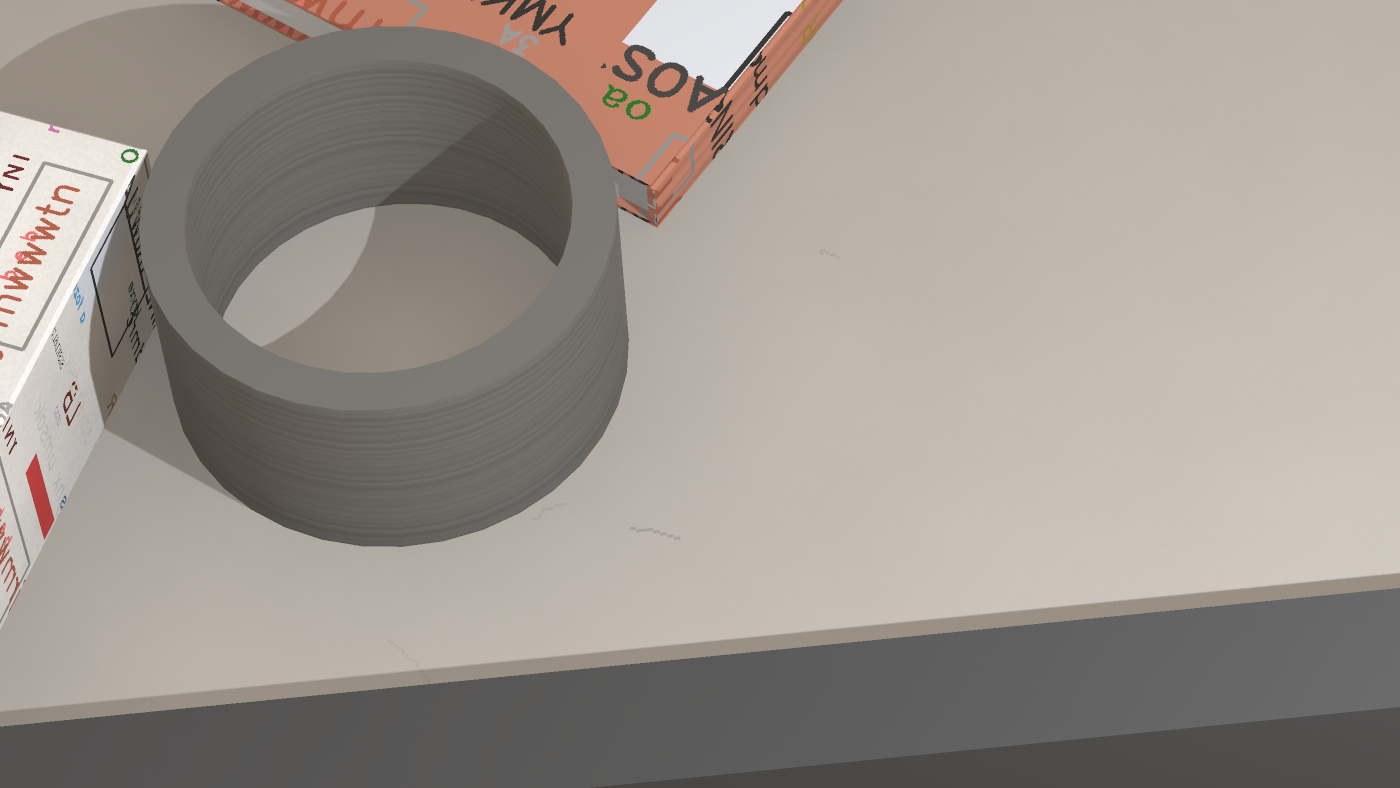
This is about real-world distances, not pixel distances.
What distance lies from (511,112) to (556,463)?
0.071 meters

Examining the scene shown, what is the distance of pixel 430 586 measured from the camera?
0.926 m

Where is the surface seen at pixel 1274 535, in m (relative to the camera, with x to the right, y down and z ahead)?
(0.113, 0.028, 0.926)

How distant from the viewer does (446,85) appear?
0.944m

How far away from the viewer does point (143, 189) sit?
0.935 metres

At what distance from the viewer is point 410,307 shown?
3.165 ft

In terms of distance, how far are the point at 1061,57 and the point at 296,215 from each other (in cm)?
16.5

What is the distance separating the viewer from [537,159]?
3.094ft

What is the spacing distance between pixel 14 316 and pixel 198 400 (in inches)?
1.55

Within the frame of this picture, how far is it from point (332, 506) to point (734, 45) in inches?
5.41

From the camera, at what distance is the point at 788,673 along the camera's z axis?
2.257 feet

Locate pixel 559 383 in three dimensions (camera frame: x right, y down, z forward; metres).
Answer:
(-0.027, -0.002, 0.913)

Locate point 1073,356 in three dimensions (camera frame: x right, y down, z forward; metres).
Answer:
(0.075, -0.008, 0.952)

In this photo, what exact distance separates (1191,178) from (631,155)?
0.116m

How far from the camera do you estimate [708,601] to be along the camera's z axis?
3.025 ft

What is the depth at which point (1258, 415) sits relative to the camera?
94.2cm

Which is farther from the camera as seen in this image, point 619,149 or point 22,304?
point 619,149

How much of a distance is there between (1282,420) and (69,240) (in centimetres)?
24.3

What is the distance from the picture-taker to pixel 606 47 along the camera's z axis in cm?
98.3
